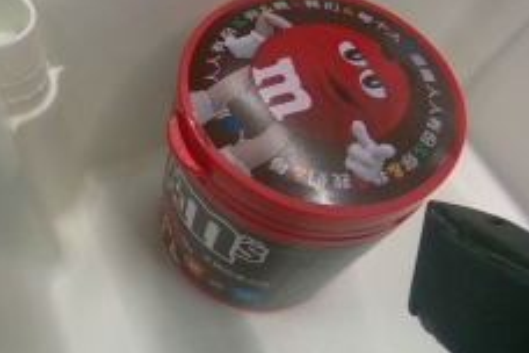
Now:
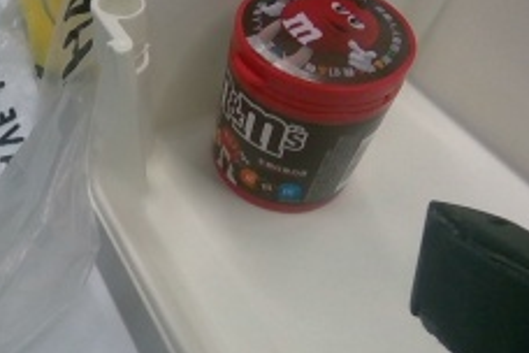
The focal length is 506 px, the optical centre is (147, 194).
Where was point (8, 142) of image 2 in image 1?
out of view
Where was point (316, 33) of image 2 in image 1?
[303, 100]
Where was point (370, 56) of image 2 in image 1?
[383, 154]
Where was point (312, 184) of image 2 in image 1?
[277, 294]
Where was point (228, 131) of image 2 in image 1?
[169, 202]
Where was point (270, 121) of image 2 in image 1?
[215, 222]
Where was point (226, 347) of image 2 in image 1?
out of view
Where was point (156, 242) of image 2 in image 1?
[57, 338]
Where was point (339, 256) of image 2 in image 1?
out of view
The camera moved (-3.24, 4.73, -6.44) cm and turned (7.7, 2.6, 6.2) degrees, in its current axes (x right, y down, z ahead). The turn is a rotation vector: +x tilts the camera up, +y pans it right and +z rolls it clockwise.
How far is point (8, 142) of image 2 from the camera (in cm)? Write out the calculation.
Same point in image 1: out of view, so can't triangulate
Estimated depth: about 24.2 cm
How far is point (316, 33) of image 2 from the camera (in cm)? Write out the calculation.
Same point in image 1: (303, 100)
Lens distortion: small
Without the rotation = (303, 100) rotated by (-7.7, -2.6, -6.2) degrees = (269, 155)
Disparity in y = 155 - 33 = 122 px
Pixels from centre = 155 - 194 = -39 px
Depth = (focal length * move down - pixels from centre * move ahead) / disparity = (506 * 4.73 - (-39) * (-6.44)) / 122 = (2393.38 - 251.16) / 122 = 2142.22 / 122 = 17.6 cm
